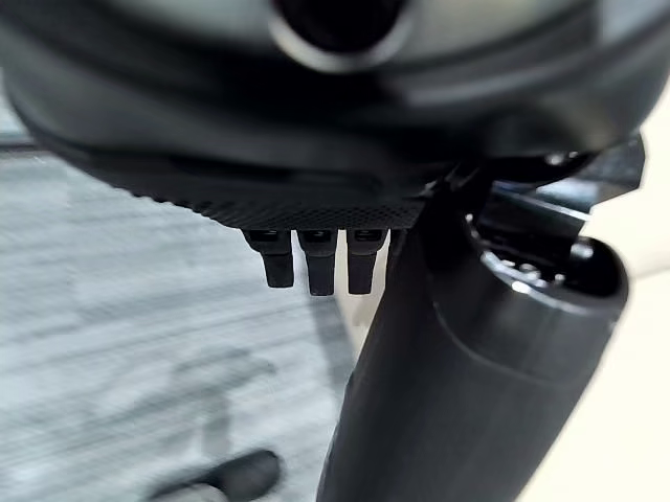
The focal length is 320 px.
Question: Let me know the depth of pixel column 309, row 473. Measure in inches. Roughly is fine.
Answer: 22

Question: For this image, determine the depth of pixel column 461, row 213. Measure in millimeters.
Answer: 61

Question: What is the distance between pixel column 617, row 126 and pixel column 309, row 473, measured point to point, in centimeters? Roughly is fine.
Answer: 65

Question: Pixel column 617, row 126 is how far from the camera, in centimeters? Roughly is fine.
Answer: 5

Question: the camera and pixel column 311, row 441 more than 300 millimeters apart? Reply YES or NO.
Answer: YES

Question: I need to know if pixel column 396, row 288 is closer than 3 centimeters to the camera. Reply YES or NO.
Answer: NO

